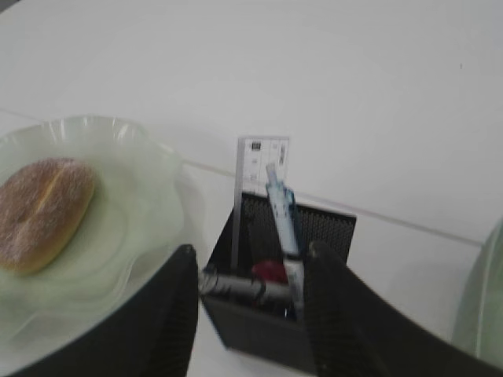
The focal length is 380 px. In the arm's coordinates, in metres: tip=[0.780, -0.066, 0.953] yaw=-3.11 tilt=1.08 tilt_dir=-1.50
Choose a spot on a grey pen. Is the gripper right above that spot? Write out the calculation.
Grey pen: at (244, 288)
Where the gripper would land: (267, 373)
Gap right in the picture ≈ -0.008 m
Gap up in the picture ≈ 0.023 m
Picture right, in the arm's axes = (cos(yaw), sin(yaw)) = (cos(-3.11), sin(-3.11)) = (-1.000, -0.032)
Picture up, in the arm's axes = (-sin(yaw), cos(yaw)) = (0.032, -1.000)
Move = gap right * picture right + gap up * picture up = -0.008 * (-1.000, -0.032) + 0.023 * (0.032, -1.000) = (0.009, -0.023) m
Goal = tip + move = (0.780, -0.066) + (0.009, -0.023) = (0.789, -0.089) m
Length of the move = sqrt(0.009^2 + (-0.023)^2) = 0.025 m
Lined up (within 0.02 m)? 0.025 >= 0.02, so no
